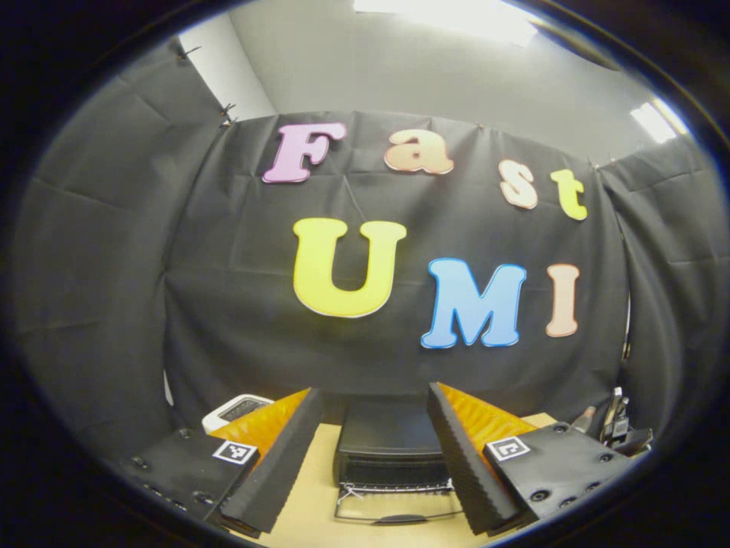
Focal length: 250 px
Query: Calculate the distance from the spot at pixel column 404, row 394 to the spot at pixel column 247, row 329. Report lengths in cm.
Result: 56.0 cm
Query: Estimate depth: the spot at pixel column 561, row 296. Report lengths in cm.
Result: 71.1 cm
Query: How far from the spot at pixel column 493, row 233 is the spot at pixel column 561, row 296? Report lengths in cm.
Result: 40.6 cm
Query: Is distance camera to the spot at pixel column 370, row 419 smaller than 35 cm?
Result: No
